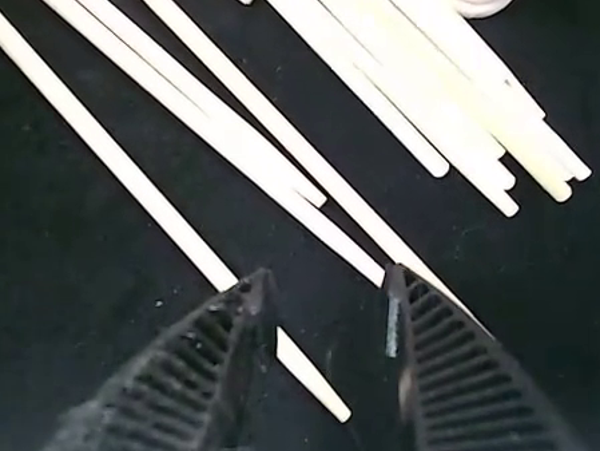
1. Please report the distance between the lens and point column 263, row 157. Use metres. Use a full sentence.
From the lens, point column 263, row 157 is about 0.171 m away.
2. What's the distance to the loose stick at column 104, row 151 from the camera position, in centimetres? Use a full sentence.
From the lens, the loose stick at column 104, row 151 is about 16.4 cm away.
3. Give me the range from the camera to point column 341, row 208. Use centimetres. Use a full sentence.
Measured from the camera, point column 341, row 208 is 17.4 cm away.
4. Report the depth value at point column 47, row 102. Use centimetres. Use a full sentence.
Point column 47, row 102 has a depth from the camera of 16.3 cm.
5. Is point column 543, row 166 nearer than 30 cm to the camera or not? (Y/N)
Y.
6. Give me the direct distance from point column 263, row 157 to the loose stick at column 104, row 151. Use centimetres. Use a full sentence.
Between point column 263, row 157 and the loose stick at column 104, row 151, the distance is 4.2 cm.
